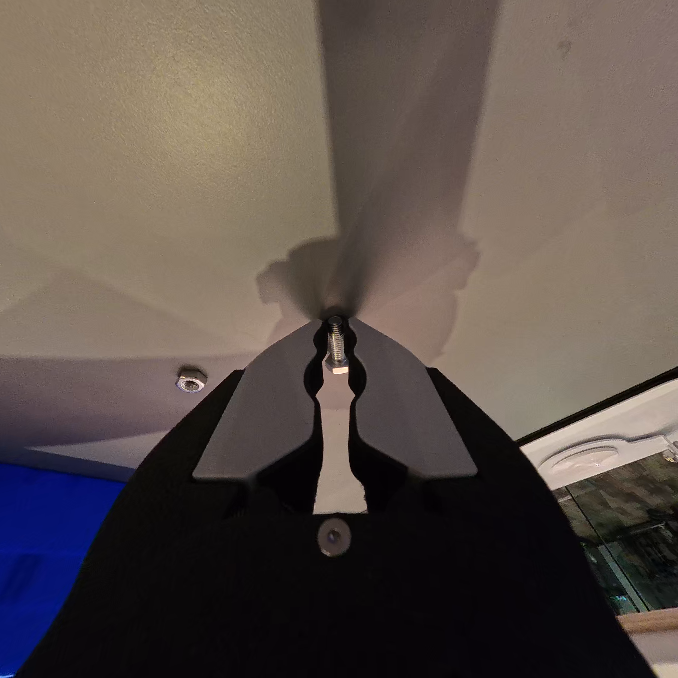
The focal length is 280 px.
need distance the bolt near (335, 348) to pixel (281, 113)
97 millimetres
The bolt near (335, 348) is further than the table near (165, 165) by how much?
53 millimetres
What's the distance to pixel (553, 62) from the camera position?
88 millimetres
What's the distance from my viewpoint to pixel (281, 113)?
89 millimetres
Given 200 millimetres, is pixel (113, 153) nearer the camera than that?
yes
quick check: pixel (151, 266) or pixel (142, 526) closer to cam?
pixel (142, 526)
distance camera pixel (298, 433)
74 millimetres
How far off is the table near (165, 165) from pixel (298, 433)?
97 millimetres
